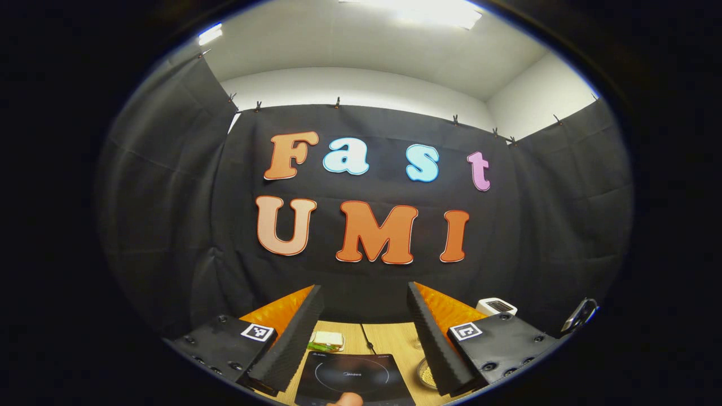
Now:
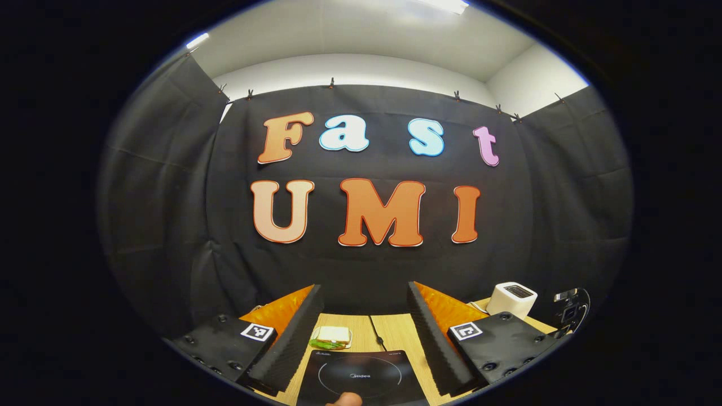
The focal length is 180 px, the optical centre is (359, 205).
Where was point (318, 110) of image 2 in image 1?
[323, 131]
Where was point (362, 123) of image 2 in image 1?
[363, 147]
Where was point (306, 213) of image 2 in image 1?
[307, 230]
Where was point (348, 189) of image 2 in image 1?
[347, 211]
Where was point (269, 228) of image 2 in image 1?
[272, 240]
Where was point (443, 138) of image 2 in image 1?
[438, 165]
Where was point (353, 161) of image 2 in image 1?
[354, 184]
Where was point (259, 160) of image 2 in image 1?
[265, 176]
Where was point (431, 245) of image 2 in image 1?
[421, 263]
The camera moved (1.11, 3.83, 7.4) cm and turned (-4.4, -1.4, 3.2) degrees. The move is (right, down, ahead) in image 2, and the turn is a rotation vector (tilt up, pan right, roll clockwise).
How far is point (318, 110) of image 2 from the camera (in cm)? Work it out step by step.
Same point in image 1: (323, 131)
Lens distortion: too large to triangulate
Depth ≈ 80.8 cm
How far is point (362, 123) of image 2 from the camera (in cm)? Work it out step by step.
Same point in image 1: (363, 147)
Lens distortion: too large to triangulate
Depth ≈ 77.8 cm
